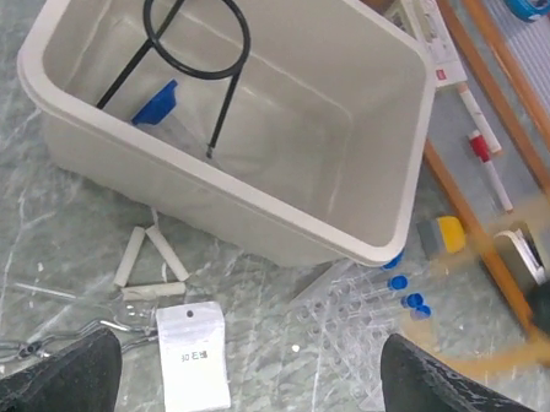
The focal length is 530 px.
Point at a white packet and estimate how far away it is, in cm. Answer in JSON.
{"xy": [192, 361], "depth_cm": 44.8}
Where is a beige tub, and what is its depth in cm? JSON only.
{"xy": [237, 202], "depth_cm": 36.0}
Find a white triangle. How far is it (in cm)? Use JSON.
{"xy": [147, 269], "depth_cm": 46.2}
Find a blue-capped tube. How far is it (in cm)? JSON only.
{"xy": [157, 104], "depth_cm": 44.9}
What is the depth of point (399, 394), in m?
0.125
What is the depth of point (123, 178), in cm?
41.1
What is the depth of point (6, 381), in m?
0.100
